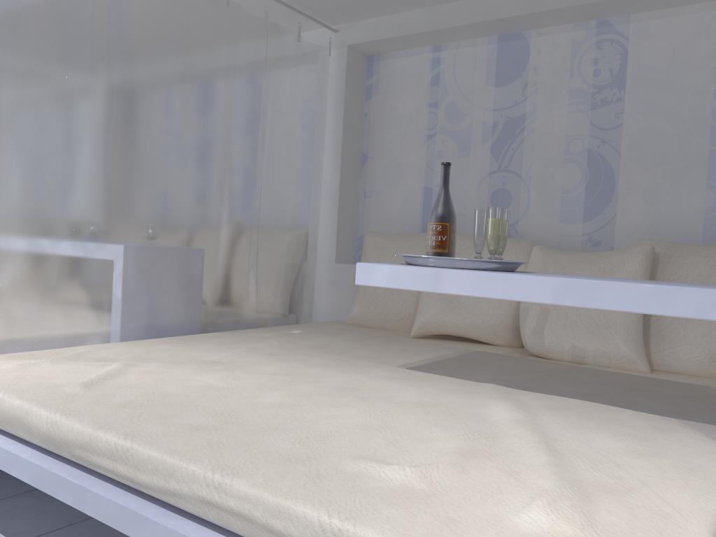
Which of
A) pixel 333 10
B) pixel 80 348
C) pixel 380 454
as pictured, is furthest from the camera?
pixel 333 10

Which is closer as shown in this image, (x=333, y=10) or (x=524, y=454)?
(x=524, y=454)

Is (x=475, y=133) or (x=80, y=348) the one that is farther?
(x=475, y=133)

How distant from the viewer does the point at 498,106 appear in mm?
3066

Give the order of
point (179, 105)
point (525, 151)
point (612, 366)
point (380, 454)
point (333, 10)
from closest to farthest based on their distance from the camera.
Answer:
1. point (380, 454)
2. point (612, 366)
3. point (179, 105)
4. point (525, 151)
5. point (333, 10)

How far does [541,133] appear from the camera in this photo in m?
2.94

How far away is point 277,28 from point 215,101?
576 mm

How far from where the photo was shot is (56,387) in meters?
1.56

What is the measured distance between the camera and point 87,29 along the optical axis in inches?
87.9

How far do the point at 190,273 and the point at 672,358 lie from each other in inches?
77.1

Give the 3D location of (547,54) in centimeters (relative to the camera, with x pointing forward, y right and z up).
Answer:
(293, 90, 101)

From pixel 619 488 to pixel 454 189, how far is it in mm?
2275

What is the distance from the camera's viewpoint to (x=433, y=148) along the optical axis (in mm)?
3270

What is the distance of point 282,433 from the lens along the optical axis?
50.4 inches

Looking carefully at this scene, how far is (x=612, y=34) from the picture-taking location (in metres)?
2.76

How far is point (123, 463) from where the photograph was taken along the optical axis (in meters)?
1.17

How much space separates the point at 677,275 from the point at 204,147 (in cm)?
200

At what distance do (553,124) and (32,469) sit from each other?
2.52m

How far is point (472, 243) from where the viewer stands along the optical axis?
285cm

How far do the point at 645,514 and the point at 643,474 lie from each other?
18 centimetres

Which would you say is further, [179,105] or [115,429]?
[179,105]

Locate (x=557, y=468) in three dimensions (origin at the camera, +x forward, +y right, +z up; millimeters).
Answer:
(1118, 360, -360)

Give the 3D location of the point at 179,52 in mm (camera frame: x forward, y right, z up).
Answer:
(2573, -741, 898)
